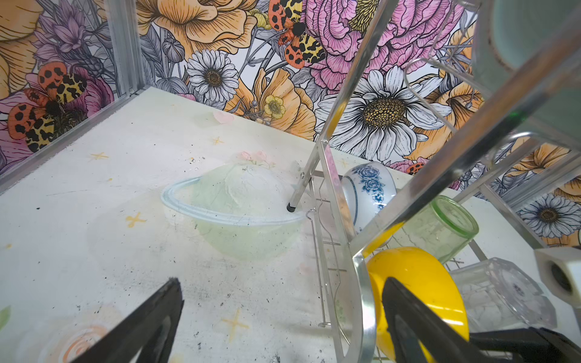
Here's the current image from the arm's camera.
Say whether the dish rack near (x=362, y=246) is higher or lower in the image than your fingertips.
The dish rack near (x=362, y=246) is higher in the image.
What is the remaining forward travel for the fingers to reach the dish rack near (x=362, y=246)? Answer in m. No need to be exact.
Looks like 0.06 meters.
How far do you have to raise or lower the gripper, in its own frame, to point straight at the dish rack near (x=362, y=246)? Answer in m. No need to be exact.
In the gripper's own frame, the vertical correction needed to align with the dish rack near (x=362, y=246) is 0.03 meters down.
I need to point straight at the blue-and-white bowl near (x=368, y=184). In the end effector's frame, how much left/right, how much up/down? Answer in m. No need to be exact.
Move the gripper 0.11 meters right and 0.04 meters down.
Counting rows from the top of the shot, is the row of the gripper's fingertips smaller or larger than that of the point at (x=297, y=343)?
The row number is smaller for the gripper's fingertips.
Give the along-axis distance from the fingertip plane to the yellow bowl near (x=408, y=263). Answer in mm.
79 millimeters.
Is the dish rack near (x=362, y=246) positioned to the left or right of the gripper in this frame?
My answer: right.
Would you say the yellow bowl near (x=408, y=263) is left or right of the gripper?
That's right.
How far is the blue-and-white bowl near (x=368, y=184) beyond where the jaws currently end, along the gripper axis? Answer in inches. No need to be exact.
7 inches.
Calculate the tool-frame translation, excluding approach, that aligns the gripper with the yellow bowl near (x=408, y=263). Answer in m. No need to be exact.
The in-plane displacement from the gripper axis to the yellow bowl near (x=408, y=263) amounts to 0.12 meters right and 0.08 meters down.
